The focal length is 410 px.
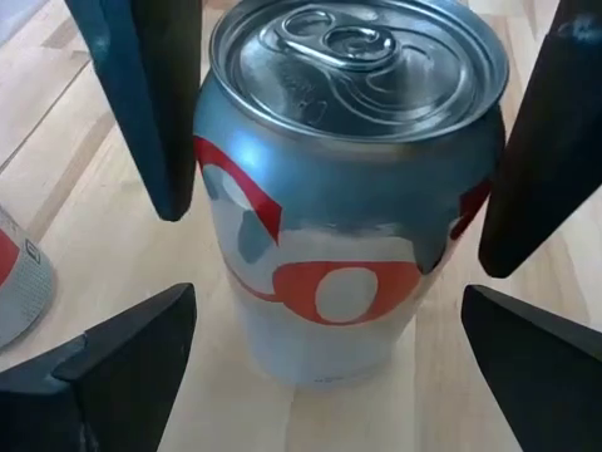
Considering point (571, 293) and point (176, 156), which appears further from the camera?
point (571, 293)

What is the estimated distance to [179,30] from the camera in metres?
0.085

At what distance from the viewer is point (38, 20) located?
310 millimetres

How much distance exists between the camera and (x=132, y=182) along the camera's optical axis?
0.216 metres

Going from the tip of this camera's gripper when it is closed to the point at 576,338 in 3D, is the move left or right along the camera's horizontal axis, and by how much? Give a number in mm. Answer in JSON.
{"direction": "right", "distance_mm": 42}

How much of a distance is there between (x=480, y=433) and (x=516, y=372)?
81mm

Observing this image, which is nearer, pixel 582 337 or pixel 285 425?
pixel 582 337

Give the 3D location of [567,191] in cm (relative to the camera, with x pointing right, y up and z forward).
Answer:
(5.0, 0.6, 7.7)

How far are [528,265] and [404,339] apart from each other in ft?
0.244

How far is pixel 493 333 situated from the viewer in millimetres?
93

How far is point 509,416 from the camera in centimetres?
8.8

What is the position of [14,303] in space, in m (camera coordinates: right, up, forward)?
(-0.111, -0.030, 0.153)

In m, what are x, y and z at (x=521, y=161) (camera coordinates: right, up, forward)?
(0.044, 0.013, 0.082)

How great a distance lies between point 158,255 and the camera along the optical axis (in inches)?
7.48

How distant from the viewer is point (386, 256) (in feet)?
0.247

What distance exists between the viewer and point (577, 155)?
7.2cm

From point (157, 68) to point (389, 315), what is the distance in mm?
73

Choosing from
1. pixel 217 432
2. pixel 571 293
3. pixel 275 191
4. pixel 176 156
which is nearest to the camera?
pixel 275 191

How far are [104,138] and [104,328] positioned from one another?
0.624 ft

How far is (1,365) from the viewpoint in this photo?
15.8cm

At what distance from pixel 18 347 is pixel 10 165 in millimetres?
112

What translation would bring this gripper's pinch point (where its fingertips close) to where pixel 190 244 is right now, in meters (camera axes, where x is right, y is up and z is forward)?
(-0.062, 0.011, 0.085)

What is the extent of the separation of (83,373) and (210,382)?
10.5 cm

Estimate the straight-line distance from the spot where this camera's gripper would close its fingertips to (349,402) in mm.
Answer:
66

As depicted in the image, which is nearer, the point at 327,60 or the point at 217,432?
the point at 327,60

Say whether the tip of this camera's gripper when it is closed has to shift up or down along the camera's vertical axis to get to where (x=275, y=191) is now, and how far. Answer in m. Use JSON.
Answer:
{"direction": "up", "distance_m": 0.026}

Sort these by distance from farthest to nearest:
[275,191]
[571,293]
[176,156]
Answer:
[571,293]
[176,156]
[275,191]
